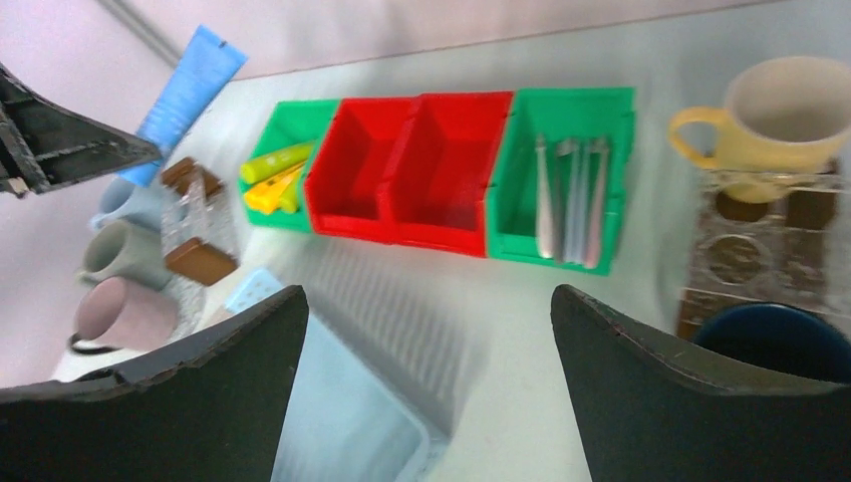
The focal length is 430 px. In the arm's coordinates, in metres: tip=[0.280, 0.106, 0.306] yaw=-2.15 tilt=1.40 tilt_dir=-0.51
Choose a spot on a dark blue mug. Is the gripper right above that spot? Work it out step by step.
Dark blue mug: pixel (770, 335)
Where the gripper would land: (561, 406)
Gap right in the picture ≈ 0.151 m
Gap up in the picture ≈ 0.023 m
Picture right, in the arm's axes = (cos(yaw), sin(yaw)) = (cos(-2.15), sin(-2.15)) = (-0.547, -0.837)
Picture up, in the arm's axes = (-sin(yaw), cos(yaw)) = (0.837, -0.547)
Move = gap right * picture right + gap up * picture up = 0.151 * (-0.547, -0.837) + 0.023 * (0.837, -0.547) = (-0.063, -0.139) m
Goal = tip + move = (0.280, 0.106) + (-0.063, -0.139) = (0.217, -0.033) m
Length of the move = sqrt((-0.063)^2 + (-0.139)^2) = 0.153 m
Lined up (within 0.02 m)? 0.153 >= 0.02, so no
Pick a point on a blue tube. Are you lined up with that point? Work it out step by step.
Blue tube: pixel (211, 62)
Where the gripper would land: (561, 406)
Gap right in the picture ≈ -0.226 m
Gap up in the picture ≈ 0.269 m
Picture right, in the arm's axes = (cos(yaw), sin(yaw)) = (cos(-2.15), sin(-2.15)) = (-0.547, -0.837)
Picture up, in the arm's axes = (-sin(yaw), cos(yaw)) = (0.837, -0.547)
Move = gap right * picture right + gap up * picture up = -0.226 * (-0.547, -0.837) + 0.269 * (0.837, -0.547) = (0.349, 0.042) m
Goal = tip + move = (0.280, 0.106) + (0.349, 0.042) = (0.629, 0.148) m
Length of the move = sqrt(0.349^2 + 0.042^2) = 0.352 m
Lined up (within 0.02 m)? 0.352 >= 0.02, so no
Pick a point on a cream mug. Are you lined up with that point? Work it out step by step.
Cream mug: pixel (781, 123)
Where the gripper would land: (561, 406)
Gap right in the picture ≈ 0.215 m
Gap up in the picture ≈ 0.196 m
Picture right, in the arm's axes = (cos(yaw), sin(yaw)) = (cos(-2.15), sin(-2.15)) = (-0.547, -0.837)
Picture up, in the arm's axes = (-sin(yaw), cos(yaw)) = (0.837, -0.547)
Move = gap right * picture right + gap up * picture up = 0.215 * (-0.547, -0.837) + 0.196 * (0.837, -0.547) = (0.046, -0.287) m
Goal = tip + move = (0.280, 0.106) + (0.046, -0.287) = (0.326, -0.181) m
Length of the move = sqrt(0.046^2 + (-0.287)^2) = 0.291 m
Lined up (within 0.02 m)? 0.291 >= 0.02, so no
